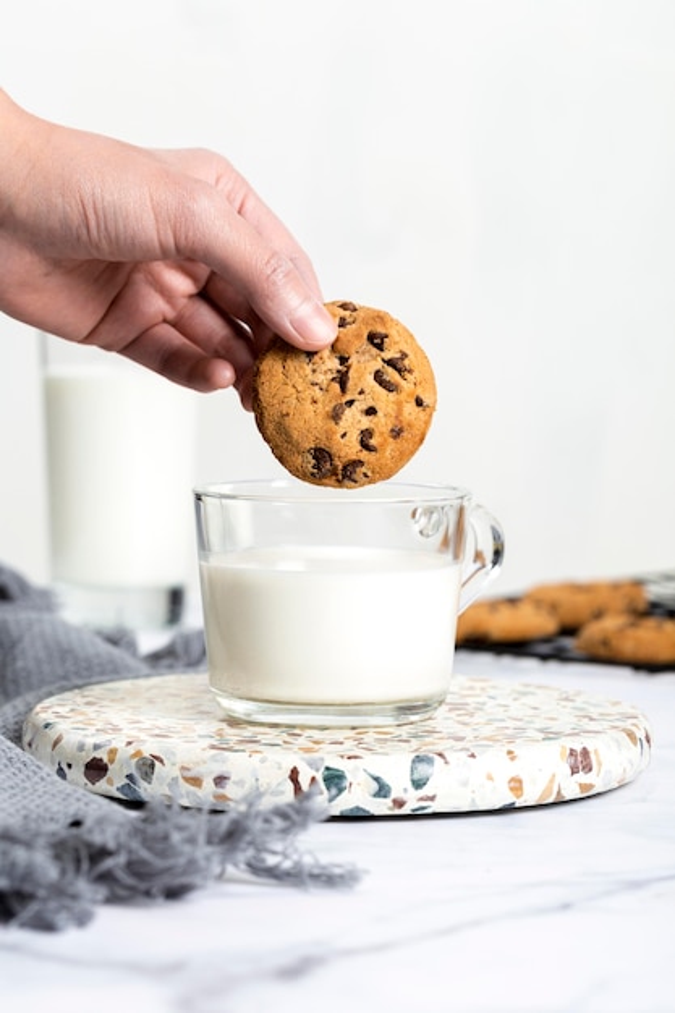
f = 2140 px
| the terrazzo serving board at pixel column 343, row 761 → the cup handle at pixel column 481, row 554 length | 0.150 m |
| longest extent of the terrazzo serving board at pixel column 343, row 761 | 0.196 m |
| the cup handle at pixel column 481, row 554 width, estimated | 0.013 m |
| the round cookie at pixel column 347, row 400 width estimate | 0.060 m |
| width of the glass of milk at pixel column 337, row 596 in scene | 0.100 m |
